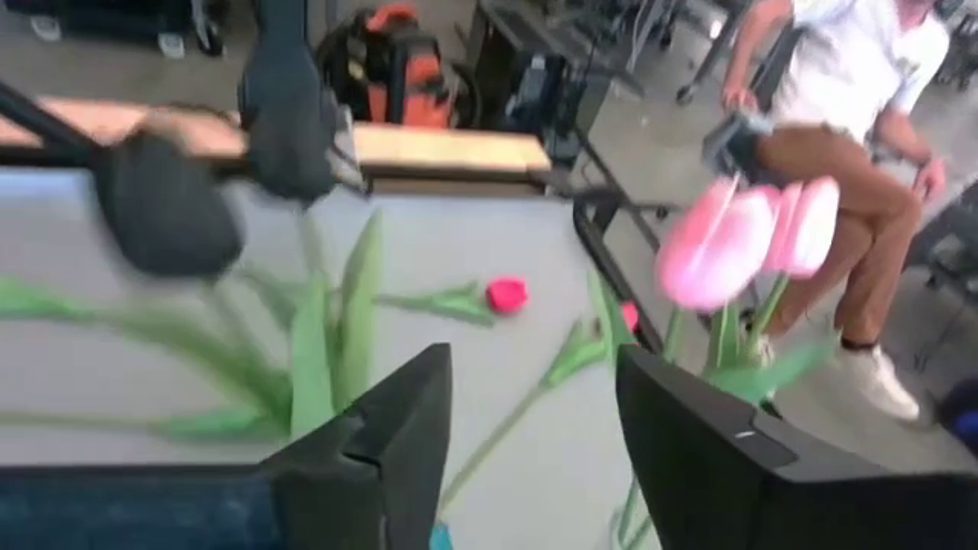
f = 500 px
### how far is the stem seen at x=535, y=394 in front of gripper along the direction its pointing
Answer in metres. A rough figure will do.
About 0.31 m.

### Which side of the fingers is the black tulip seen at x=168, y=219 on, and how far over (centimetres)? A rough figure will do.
It comes to 20 cm left.

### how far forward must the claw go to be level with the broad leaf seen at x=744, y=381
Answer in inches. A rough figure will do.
Something like 4 in.

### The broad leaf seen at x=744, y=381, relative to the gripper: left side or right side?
Right, judging by the image.

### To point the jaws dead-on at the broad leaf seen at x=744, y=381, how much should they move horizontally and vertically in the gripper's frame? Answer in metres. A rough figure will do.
It's 0.11 m right and 0.08 m down.

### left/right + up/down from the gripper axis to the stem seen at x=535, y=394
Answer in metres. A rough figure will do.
The gripper should go 0.03 m right and 0.22 m down.

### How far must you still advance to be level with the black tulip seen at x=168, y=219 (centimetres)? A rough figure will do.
About 18 cm along the axis.

